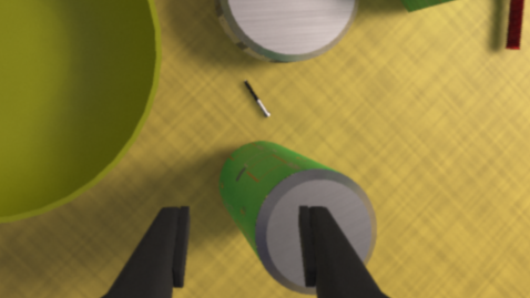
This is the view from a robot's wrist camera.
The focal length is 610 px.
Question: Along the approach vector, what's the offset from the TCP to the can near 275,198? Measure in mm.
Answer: 89 mm

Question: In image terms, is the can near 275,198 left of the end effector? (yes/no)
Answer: No

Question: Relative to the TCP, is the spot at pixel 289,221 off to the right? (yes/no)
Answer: Yes

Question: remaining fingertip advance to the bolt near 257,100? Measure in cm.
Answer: 22.0 cm

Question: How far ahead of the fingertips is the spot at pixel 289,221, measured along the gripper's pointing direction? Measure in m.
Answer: 0.084 m

